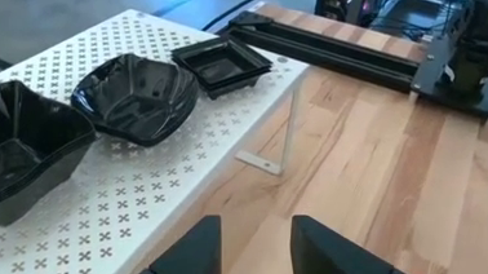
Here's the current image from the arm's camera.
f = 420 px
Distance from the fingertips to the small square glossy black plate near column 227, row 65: 10 inches.
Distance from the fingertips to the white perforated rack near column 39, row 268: 6 inches.
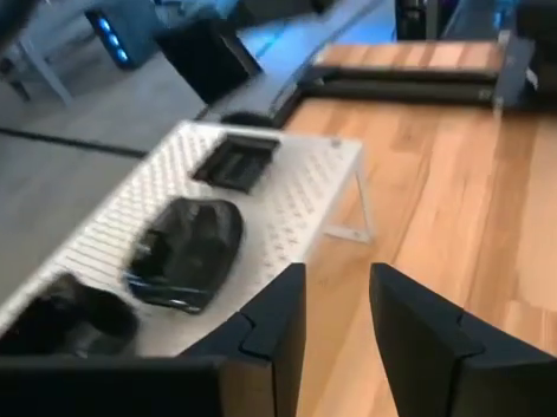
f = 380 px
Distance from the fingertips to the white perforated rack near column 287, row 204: 8 inches.
